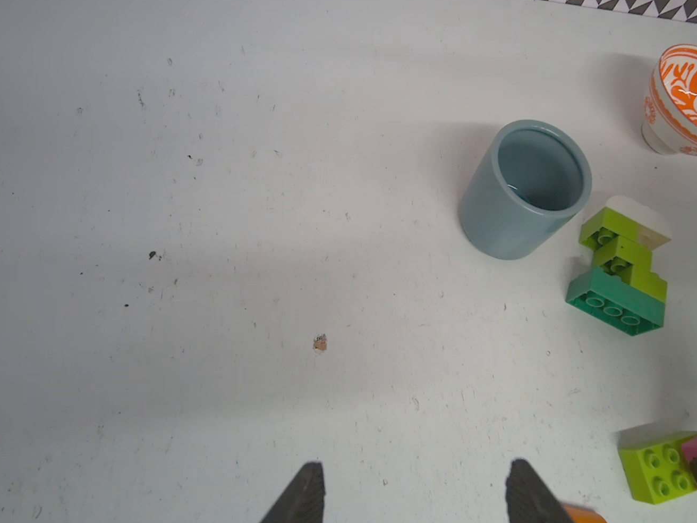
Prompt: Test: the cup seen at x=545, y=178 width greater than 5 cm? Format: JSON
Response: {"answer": true}

